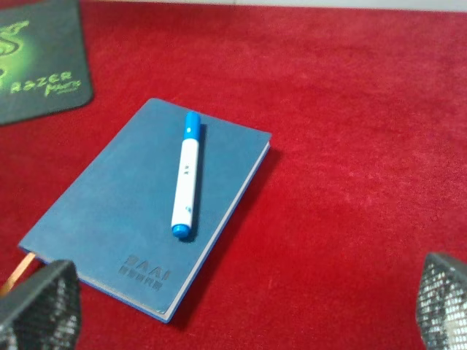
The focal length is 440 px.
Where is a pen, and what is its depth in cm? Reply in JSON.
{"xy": [182, 215], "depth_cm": 38.2}
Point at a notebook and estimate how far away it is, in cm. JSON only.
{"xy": [107, 225], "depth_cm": 40.0}
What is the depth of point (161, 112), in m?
0.49
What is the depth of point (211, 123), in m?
0.47
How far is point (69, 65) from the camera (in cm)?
56.5
